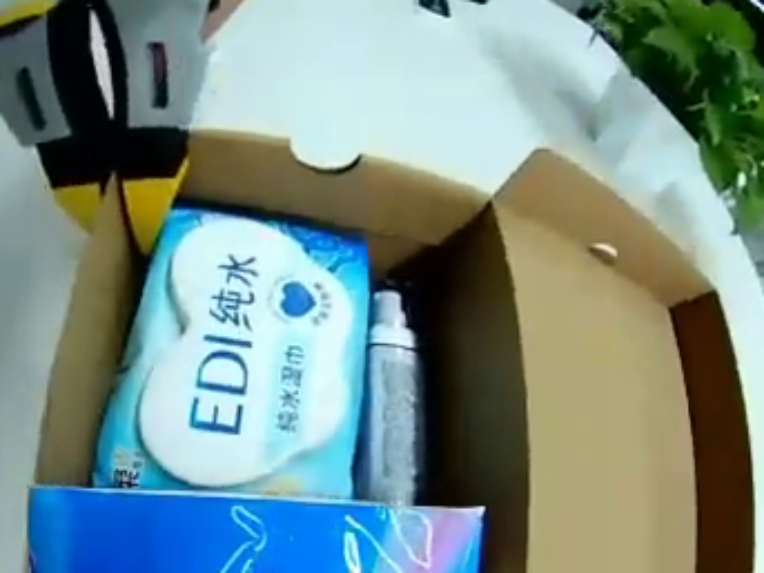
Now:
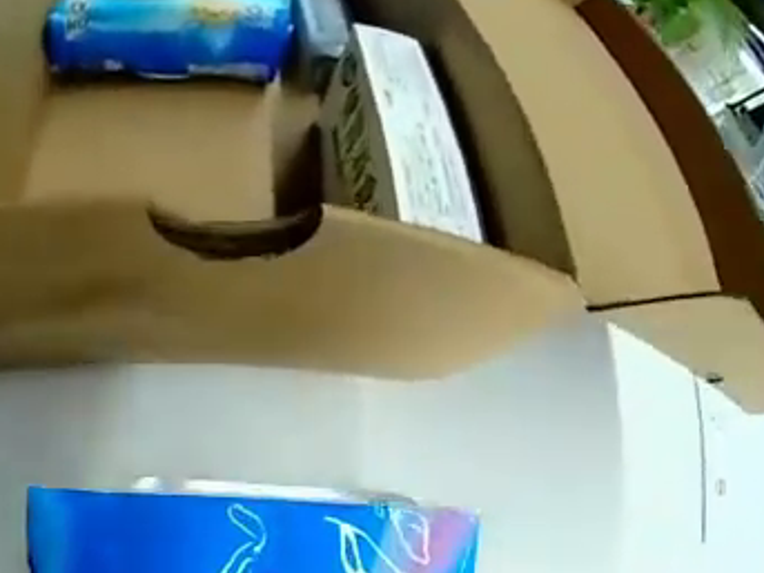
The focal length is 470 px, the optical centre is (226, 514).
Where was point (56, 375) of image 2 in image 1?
out of view
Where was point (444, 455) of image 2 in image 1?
out of view
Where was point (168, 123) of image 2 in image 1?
out of view
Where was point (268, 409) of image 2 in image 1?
out of view
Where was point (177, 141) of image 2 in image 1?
out of view
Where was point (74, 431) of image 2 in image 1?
out of view
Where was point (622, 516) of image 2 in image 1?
out of view
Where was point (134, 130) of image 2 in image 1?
out of view
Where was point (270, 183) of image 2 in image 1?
out of view
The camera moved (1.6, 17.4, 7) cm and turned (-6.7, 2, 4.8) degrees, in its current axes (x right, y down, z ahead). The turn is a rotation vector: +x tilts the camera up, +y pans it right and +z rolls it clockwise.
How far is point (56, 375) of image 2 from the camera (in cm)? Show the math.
In image 1: out of view, so can't triangulate
Depth ≈ 14.7 cm
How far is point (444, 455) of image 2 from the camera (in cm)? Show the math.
In image 1: out of view, so can't triangulate
Depth ≈ 16.4 cm
